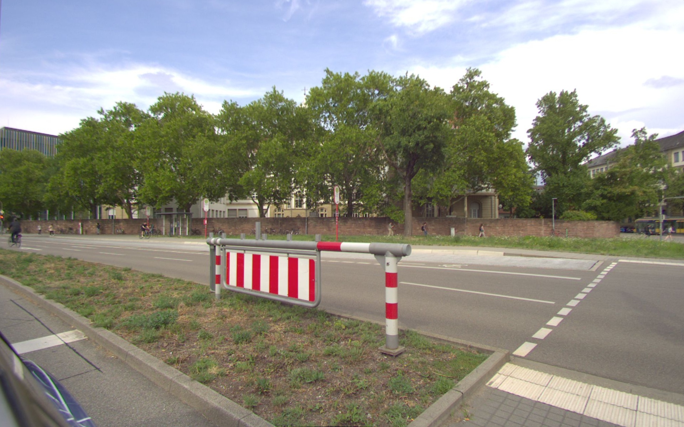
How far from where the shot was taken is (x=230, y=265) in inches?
438

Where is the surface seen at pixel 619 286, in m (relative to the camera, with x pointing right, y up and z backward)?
(5.57, -1.43, -7.01)

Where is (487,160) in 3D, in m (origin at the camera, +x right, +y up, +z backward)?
(15.38, 5.15, -36.16)

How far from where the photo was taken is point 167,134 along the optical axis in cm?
4160

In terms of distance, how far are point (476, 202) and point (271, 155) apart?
33374 mm

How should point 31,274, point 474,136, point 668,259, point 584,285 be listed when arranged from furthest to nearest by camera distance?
point 474,136
point 668,259
point 31,274
point 584,285

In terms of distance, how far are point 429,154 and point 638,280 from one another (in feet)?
51.6

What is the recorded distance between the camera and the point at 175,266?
10869mm

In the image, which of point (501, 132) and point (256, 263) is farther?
point (501, 132)

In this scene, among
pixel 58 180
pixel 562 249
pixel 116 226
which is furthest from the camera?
pixel 116 226

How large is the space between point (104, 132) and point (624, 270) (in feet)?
181

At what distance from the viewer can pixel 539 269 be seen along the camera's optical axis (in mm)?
9756

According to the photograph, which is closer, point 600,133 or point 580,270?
point 580,270

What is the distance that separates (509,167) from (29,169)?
3081 inches

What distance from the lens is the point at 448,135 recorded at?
2297 cm

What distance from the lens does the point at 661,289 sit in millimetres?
6799

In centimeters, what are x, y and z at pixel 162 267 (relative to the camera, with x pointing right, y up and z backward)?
(-526, -162, -1077)

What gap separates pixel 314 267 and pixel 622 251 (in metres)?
13.6

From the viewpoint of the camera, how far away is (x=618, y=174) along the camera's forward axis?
158 feet

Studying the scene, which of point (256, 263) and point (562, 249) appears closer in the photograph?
point (256, 263)

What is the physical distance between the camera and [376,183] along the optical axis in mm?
40733

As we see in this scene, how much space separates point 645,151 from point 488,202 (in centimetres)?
2229

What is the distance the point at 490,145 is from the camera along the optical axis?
36.0 meters
